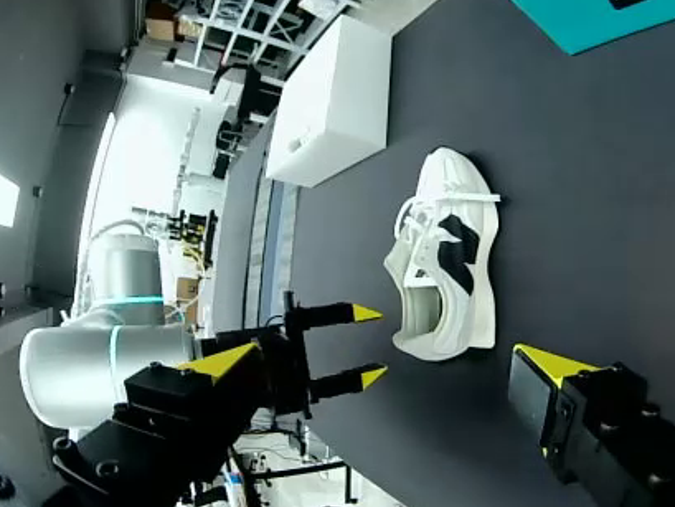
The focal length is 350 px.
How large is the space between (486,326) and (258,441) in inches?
110.98

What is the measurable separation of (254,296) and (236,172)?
3.975 feet

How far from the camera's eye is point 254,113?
12.039 ft

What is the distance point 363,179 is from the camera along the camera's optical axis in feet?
2.415

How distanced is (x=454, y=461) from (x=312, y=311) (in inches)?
12.39

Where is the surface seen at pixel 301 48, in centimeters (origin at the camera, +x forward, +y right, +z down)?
(378.0, -53.2, -252.1)

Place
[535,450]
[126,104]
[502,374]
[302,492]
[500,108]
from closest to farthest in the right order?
[535,450] → [502,374] → [500,108] → [302,492] → [126,104]

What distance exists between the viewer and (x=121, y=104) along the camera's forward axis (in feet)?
13.031

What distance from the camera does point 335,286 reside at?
2.603 ft

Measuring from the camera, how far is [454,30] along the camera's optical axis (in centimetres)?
51.3

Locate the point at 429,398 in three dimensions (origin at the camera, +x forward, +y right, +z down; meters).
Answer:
(0.487, 0.135, 0.226)

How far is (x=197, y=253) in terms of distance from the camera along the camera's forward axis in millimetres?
4087

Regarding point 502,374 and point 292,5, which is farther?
point 292,5

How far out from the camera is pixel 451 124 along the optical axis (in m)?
0.509

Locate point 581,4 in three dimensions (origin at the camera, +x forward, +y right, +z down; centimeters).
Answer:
(22.0, 24.4, -25.7)

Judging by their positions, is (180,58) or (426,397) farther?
(180,58)

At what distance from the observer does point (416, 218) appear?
0.423 meters

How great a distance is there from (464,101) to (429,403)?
47.8 centimetres

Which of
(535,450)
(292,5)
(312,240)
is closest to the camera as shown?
(535,450)

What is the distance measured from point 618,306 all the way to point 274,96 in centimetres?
410.8

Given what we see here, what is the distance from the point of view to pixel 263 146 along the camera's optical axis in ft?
5.725

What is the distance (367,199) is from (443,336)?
0.403 m

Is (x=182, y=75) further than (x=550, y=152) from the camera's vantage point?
Yes
